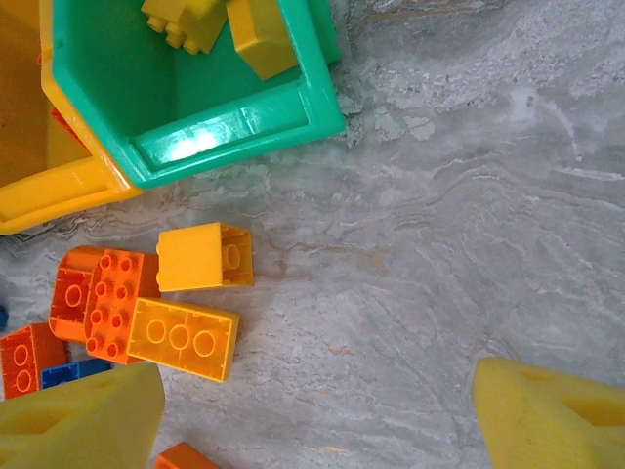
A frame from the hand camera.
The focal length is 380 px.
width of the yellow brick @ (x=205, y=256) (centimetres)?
3.1 centimetres.
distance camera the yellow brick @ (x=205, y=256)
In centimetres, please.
18.9 centimetres.
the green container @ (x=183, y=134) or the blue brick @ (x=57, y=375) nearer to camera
The green container.
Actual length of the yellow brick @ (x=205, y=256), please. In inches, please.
1.9 inches.
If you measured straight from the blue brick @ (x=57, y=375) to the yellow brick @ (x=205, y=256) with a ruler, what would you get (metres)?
0.131 metres.
